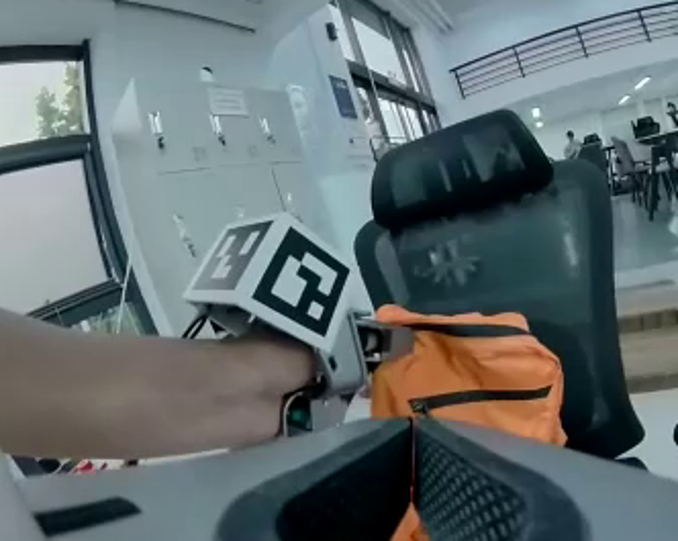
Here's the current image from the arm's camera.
Operator: Does the point at (172,284) fall at a range of less than 3 metres from the camera?
Robot: Yes.
Operator: How far away does the point at (621,188) sit from the point where this was shot? In meters, please. A rough figure will do. Number only.
Robot: 2.9
Operator: The point at (368,197) — depth? In meters, please. A rough figure will do. Number only.
Robot: 2.1
